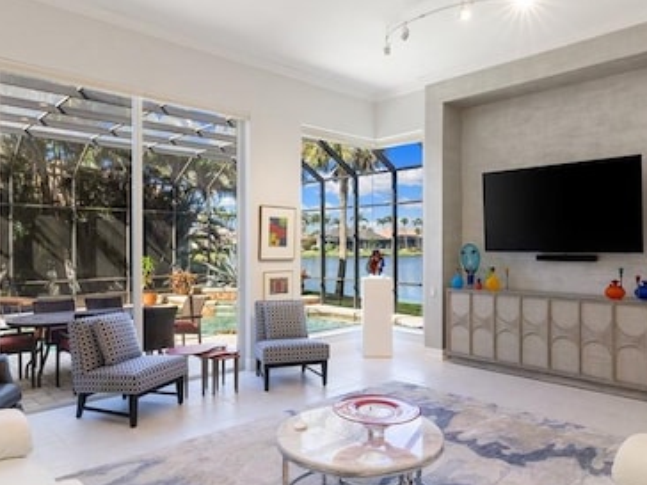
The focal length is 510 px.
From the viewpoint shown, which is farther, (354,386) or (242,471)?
(354,386)

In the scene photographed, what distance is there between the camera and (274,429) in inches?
154

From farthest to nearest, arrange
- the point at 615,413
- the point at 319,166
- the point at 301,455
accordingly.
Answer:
the point at 319,166 > the point at 615,413 > the point at 301,455

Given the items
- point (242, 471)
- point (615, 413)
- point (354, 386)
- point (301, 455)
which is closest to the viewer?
point (301, 455)

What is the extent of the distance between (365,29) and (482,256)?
3.02 meters

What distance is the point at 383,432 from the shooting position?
2.72 meters

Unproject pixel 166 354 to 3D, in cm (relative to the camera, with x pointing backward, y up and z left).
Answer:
(-472, -103, 143)

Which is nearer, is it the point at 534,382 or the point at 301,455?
the point at 301,455

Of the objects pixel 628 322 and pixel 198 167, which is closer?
pixel 628 322

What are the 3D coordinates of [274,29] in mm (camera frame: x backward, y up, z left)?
(-5051, 2055, 464)

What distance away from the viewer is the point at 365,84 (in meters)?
6.77

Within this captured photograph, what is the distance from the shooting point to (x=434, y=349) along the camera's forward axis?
6.40 meters

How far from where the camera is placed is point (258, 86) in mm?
5911

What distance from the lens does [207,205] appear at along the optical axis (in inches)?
231

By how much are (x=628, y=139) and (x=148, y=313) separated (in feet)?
17.0

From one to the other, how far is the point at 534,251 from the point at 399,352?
85.4 inches

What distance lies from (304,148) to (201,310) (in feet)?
10.3

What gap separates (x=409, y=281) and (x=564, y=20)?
4.09m

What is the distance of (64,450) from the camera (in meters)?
3.57

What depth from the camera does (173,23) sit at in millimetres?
4948

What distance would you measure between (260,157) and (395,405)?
3.77 m

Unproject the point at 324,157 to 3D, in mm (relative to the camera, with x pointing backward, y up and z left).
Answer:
(-8110, 1330, -25)

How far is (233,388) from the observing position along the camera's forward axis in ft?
16.7
